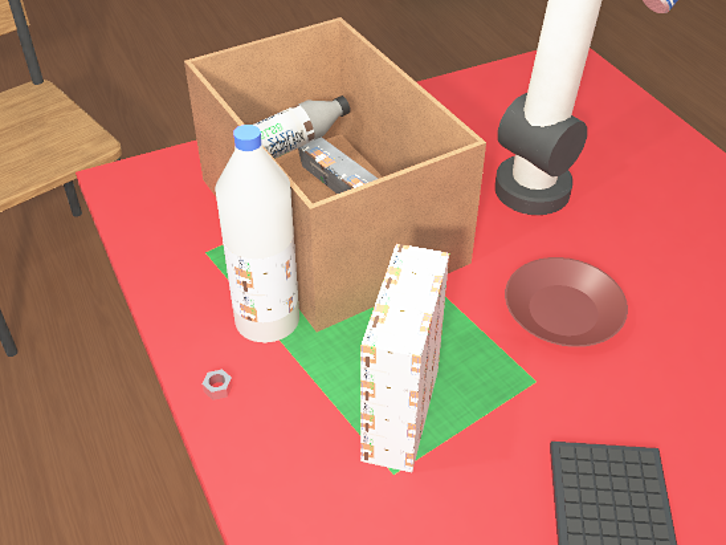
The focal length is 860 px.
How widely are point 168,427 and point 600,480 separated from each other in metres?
1.32

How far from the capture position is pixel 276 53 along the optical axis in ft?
4.31

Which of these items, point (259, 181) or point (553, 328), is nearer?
point (259, 181)

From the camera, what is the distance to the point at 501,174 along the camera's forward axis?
1.36 meters

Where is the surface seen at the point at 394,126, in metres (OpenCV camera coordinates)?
(0.047, -0.222, 1.306)

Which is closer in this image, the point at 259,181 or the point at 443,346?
the point at 259,181

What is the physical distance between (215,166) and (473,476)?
0.61 m

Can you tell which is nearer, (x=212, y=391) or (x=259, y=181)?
(x=259, y=181)

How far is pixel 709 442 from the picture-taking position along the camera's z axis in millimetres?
1049

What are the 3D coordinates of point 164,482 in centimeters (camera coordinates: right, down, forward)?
(-44.4, 47.0, 197.6)

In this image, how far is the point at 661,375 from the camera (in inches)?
44.13

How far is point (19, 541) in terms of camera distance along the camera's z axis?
6.157 ft

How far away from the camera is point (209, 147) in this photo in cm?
129.8

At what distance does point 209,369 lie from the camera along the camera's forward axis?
3.708ft

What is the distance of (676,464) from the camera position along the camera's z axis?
102.6 cm

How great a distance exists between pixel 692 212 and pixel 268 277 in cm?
70.5

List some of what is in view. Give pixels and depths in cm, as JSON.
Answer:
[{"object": "plate", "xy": [566, 301], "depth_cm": 120.9}, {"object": "nut", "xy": [213, 379], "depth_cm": 110.9}, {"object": "box", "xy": [402, 356], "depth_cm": 87.6}]

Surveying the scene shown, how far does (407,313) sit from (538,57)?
0.50 m
